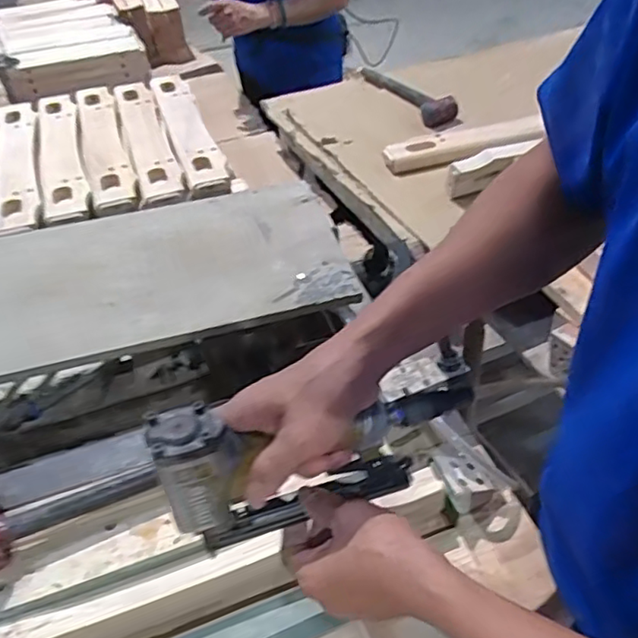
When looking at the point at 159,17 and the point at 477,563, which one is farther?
the point at 159,17

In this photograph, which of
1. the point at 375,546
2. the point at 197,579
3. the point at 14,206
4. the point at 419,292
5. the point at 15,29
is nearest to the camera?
the point at 375,546

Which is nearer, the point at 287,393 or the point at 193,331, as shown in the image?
the point at 287,393

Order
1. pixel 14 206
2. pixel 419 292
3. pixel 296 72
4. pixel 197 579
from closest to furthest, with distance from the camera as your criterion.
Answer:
pixel 419 292 < pixel 197 579 < pixel 14 206 < pixel 296 72

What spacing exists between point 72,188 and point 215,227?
13.78 inches

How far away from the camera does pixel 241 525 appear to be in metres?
0.473

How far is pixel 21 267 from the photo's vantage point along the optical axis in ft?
2.473

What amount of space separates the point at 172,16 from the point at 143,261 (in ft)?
4.438

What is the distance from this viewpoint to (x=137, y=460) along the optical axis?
58.9 centimetres

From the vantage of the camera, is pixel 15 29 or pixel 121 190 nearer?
pixel 121 190

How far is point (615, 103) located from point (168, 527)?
468mm

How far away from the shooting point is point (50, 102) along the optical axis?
4.275ft

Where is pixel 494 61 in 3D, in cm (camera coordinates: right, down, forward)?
(40.2, -57.7, 141.9)

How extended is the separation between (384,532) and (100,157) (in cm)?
105.5

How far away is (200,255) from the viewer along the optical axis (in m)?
0.772

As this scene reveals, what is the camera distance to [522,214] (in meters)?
0.440

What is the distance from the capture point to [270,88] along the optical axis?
1.709 metres

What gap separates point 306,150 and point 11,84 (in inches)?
24.03

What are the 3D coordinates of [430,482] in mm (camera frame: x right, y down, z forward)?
(106, 156, 557)

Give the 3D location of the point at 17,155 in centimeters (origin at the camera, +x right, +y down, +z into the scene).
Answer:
(-51.3, -27.4, 112.6)

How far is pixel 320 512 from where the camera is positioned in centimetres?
44.6

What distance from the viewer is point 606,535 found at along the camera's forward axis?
0.331m

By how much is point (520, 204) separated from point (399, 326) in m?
0.128
